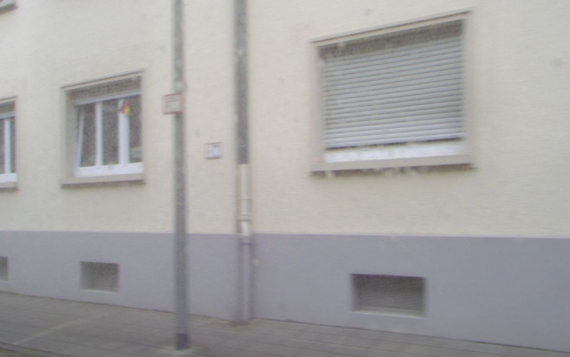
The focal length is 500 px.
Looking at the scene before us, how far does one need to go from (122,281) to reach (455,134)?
4.81m

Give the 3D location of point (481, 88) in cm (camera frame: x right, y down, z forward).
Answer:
(200, -87, 545)

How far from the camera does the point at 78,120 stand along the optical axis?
819cm

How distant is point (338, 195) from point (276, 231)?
933 mm

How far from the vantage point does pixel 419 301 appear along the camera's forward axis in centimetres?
572

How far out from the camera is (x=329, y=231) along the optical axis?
607 cm

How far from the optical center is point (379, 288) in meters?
5.94

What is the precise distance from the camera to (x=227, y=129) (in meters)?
6.54

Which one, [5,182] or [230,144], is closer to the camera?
[230,144]

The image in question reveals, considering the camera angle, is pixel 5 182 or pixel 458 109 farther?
pixel 5 182

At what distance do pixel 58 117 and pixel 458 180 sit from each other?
617cm

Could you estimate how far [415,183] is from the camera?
5.67m

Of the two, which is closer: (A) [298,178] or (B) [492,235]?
(B) [492,235]

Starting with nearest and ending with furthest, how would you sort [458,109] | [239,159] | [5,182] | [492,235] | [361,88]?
[492,235] < [458,109] < [361,88] < [239,159] < [5,182]

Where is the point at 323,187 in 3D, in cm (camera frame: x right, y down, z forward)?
(45, 11, 613)

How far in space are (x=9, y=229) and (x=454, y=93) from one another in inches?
293

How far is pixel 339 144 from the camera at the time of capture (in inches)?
245

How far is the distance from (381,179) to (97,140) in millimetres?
4532

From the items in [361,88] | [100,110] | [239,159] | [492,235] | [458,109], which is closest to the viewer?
[492,235]

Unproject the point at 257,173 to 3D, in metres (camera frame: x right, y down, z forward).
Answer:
(-0.36, -0.06, 6.55)

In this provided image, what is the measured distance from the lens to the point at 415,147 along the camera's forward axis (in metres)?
5.91

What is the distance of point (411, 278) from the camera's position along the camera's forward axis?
556 cm

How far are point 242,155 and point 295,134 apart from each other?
0.72 m
